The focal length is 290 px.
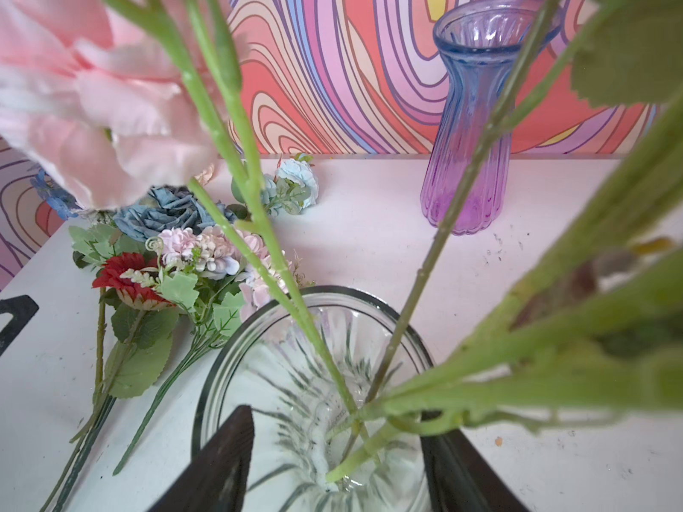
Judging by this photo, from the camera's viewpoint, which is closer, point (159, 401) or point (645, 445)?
point (645, 445)

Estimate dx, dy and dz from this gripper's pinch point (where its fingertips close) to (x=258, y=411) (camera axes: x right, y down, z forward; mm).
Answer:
(-36, 17, 38)

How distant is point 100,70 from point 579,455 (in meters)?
0.380

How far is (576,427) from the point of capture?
0.863 ft

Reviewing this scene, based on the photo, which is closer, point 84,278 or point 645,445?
point 645,445

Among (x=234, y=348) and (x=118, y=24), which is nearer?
(x=118, y=24)

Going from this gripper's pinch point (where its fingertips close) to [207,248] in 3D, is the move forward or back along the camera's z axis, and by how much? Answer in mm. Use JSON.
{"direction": "forward", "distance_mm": 184}

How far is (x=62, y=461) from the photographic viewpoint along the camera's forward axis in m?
0.322

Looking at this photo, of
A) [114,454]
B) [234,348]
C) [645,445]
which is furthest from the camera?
[114,454]

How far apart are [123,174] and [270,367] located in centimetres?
9.7

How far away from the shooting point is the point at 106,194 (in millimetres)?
92

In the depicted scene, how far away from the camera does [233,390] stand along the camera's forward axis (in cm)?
12.7

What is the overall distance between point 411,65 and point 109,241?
1.630ft

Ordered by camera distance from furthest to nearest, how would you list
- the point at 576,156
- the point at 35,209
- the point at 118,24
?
the point at 35,209 → the point at 576,156 → the point at 118,24

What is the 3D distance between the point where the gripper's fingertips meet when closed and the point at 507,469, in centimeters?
25.2

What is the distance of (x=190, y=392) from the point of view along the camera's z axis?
34.1 centimetres

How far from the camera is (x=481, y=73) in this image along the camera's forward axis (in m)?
0.244

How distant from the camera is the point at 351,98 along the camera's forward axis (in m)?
0.492

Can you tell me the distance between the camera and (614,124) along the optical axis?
0.425 m

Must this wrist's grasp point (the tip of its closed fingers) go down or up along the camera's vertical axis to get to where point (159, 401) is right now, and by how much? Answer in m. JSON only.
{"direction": "down", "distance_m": 0.102}

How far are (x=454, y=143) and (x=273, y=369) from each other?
0.954 ft

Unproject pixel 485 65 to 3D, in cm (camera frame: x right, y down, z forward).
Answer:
(11.8, -14.6, 23.6)

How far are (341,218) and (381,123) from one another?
18.9 centimetres

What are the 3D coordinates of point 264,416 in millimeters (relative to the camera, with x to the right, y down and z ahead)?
(-36, 70, 133)

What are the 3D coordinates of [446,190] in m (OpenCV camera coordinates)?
(0.132, -0.078, 0.364)

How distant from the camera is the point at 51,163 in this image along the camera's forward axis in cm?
8.1

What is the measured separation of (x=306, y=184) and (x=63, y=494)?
43.8 cm
